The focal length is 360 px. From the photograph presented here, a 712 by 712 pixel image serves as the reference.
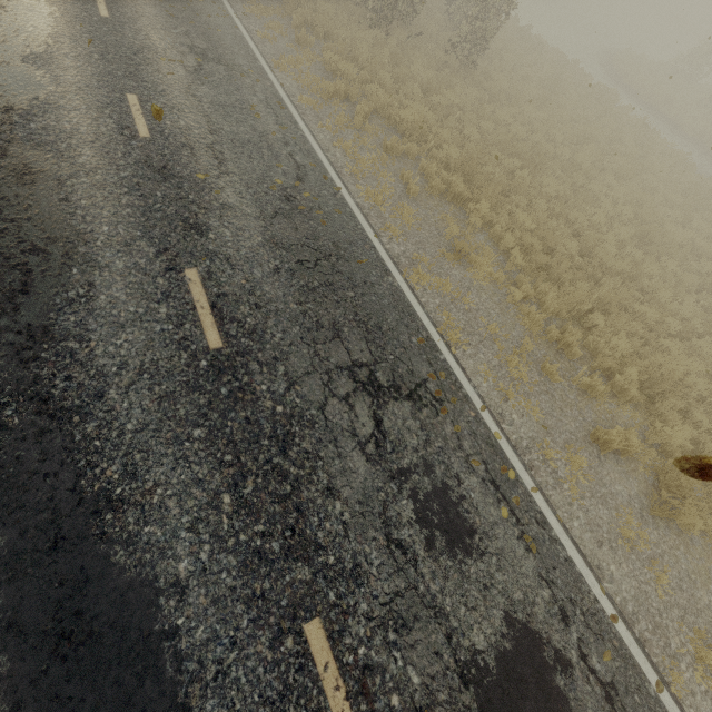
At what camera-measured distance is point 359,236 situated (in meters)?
7.28

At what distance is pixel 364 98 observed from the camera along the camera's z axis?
36.3 feet

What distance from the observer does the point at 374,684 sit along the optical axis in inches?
141

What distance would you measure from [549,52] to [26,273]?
25541 mm

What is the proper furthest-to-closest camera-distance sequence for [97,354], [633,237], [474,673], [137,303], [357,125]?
1. [633,237]
2. [357,125]
3. [137,303]
4. [97,354]
5. [474,673]

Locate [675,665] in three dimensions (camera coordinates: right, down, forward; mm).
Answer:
(4271, 4137, 4754)

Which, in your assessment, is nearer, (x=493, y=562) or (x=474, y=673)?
(x=474, y=673)

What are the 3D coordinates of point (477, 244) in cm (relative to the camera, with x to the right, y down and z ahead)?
(296, -272, 865)

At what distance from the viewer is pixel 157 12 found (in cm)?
962

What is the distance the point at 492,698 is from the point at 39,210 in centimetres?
871

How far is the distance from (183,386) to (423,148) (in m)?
9.43

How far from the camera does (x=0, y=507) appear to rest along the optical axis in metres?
3.53

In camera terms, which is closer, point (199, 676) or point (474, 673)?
point (199, 676)

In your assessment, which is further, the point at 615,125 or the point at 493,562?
the point at 615,125

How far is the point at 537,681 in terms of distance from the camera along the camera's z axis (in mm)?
4020

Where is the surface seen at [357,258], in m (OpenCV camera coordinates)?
(0.03, -1.88, 6.88)

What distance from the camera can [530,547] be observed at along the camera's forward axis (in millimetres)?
4848

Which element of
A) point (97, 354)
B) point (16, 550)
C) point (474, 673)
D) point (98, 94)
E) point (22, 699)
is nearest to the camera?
point (22, 699)

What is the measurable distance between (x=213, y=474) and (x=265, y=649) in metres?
1.81

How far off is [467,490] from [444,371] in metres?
1.95

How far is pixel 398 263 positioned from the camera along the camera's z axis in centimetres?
739

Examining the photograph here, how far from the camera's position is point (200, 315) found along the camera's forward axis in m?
5.19
